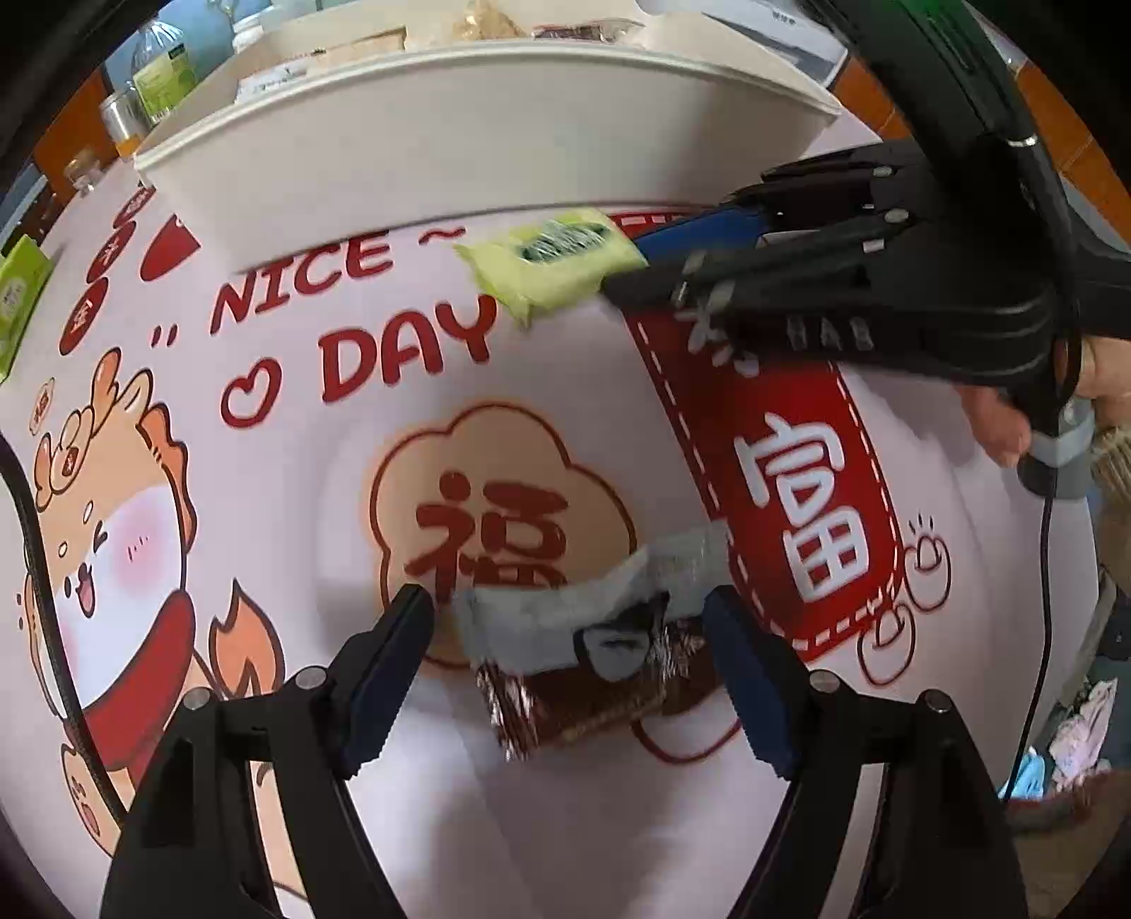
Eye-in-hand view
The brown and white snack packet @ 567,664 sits 11 cm from the camera.
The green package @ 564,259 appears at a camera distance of 15 cm.
